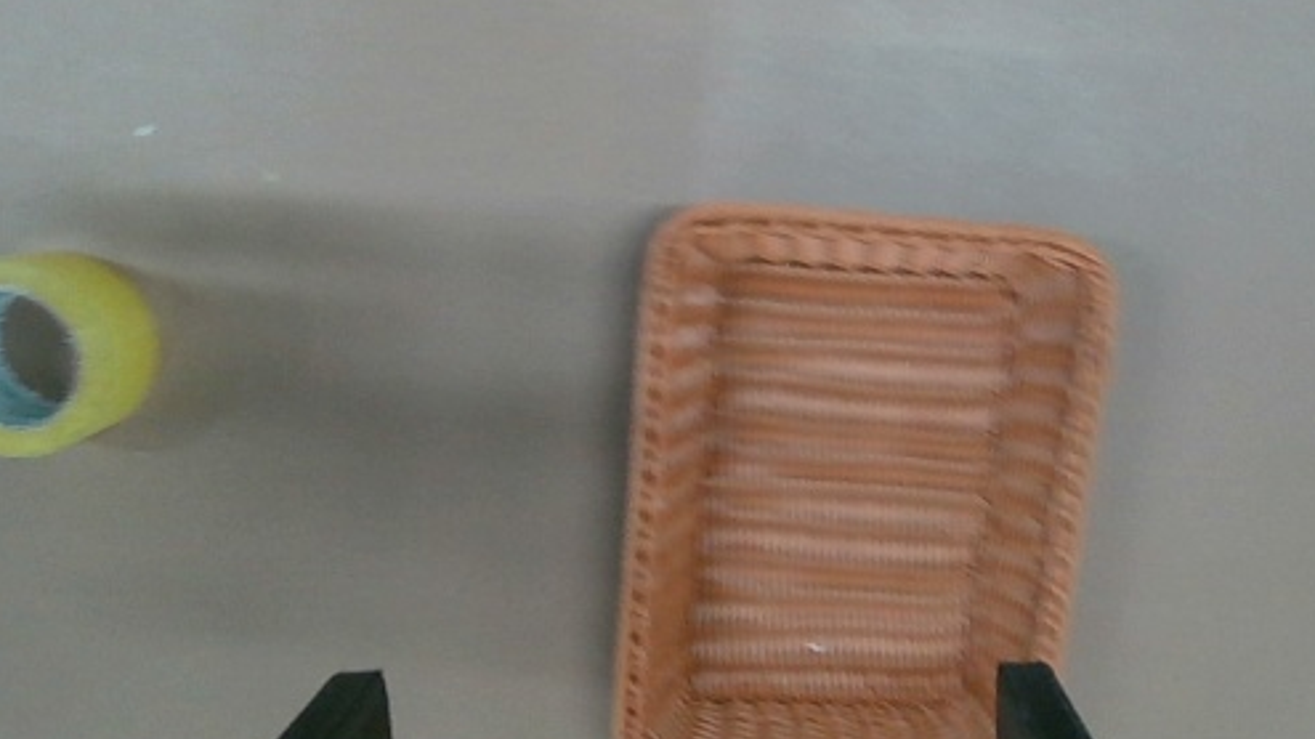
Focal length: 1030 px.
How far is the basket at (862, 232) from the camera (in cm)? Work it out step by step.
True span ≈ 24.5 cm
Edge pixels: (629, 497), (1079, 532)
Span in pixels = √((1079 - 629)² + (532 - 497)²) = 451 px
Depth = focal length × true span / span in pixels = 1030 × 24.5 / 451 = 56.0 cm
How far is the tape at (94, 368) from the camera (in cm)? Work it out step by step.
True span ≈ 10.9 cm
Edge pixels: (34, 253), (34, 455)
Span in pixels = 455 - 253 = 202 px
Depth = focal length × true span / span in pixels = 1030 × 10.9 / 202 = 55.6 cm
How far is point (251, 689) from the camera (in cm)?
62.3
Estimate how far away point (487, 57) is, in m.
0.567
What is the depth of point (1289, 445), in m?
0.609
